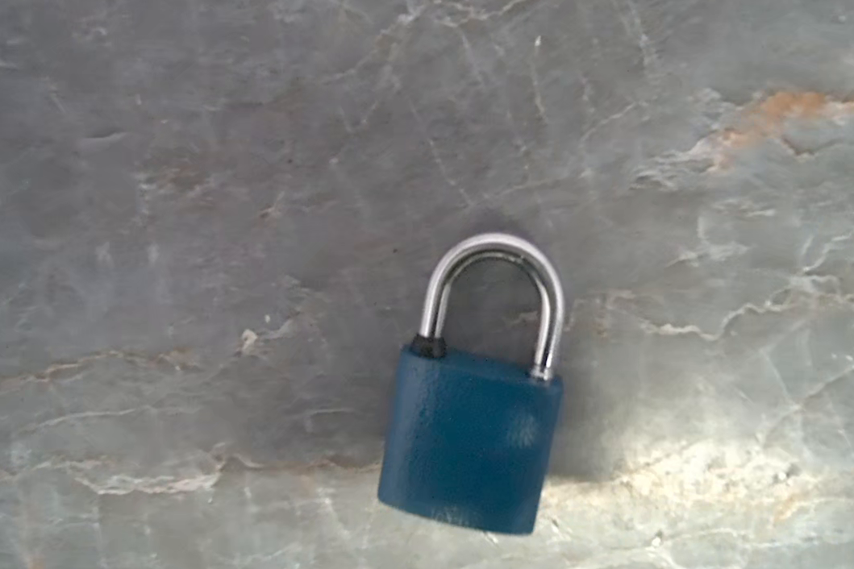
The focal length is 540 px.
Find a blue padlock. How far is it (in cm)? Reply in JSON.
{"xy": [476, 408], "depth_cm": 11.9}
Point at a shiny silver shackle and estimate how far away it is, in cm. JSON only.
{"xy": [481, 247], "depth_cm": 12.5}
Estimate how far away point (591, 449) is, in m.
0.13
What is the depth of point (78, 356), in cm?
13.5
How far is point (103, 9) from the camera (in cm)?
12.0
